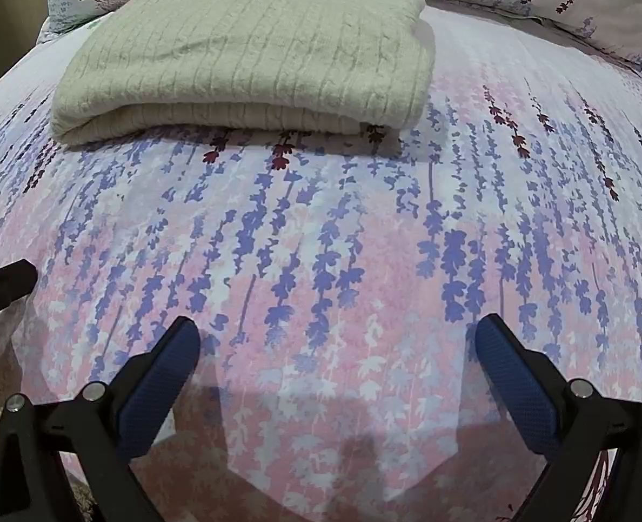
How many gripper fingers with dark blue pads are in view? There are two gripper fingers with dark blue pads.
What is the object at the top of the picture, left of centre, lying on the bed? It is a folded, pale green knitted blanket.
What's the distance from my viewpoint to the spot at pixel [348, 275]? About 0.124 metres.
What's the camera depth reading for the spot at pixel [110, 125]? The depth is 0.153 metres.
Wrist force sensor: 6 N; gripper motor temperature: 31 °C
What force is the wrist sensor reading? 6 N
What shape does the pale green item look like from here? Roughly rectangular with rounded corners
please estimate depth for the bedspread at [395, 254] About 0.128 metres.
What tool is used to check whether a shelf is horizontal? A spirit level
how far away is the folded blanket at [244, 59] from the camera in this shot Roughly 0.130 metres from the viewpoint.
